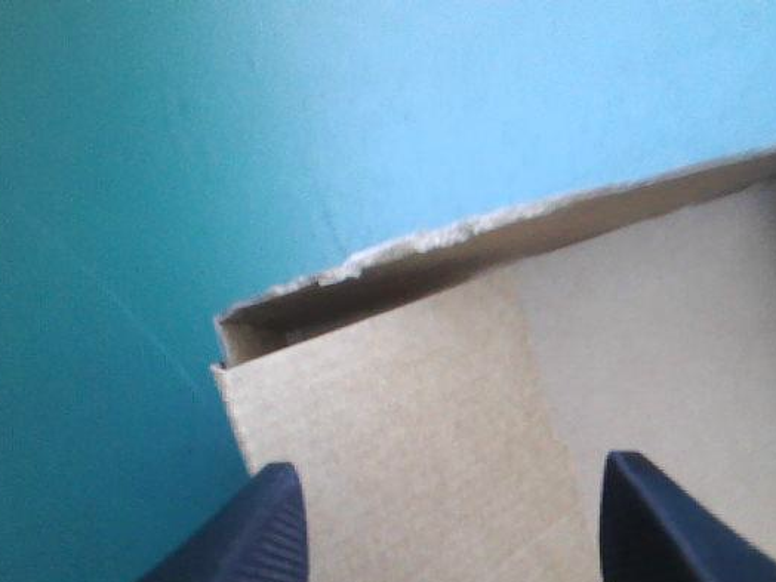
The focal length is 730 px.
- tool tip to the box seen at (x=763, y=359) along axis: 179 mm
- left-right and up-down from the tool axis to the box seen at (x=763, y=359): right 132 mm, down 52 mm
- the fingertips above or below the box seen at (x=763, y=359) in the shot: below
